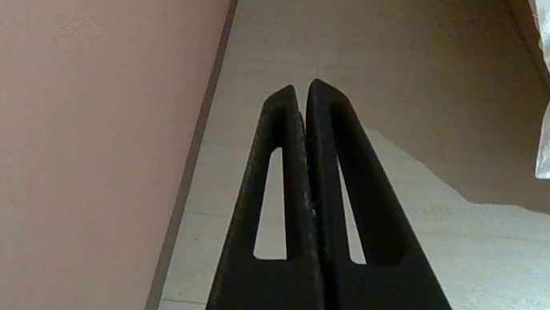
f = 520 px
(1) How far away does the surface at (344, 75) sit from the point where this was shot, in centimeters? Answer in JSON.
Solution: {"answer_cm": 137.7}
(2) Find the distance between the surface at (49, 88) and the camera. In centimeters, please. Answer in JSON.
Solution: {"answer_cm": 50.9}
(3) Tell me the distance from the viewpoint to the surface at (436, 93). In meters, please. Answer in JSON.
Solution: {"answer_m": 1.341}
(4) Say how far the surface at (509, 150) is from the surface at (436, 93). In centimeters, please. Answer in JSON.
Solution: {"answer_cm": 23.2}
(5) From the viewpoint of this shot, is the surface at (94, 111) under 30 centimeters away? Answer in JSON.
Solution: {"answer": false}
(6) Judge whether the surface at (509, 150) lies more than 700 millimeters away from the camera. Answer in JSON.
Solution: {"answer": true}
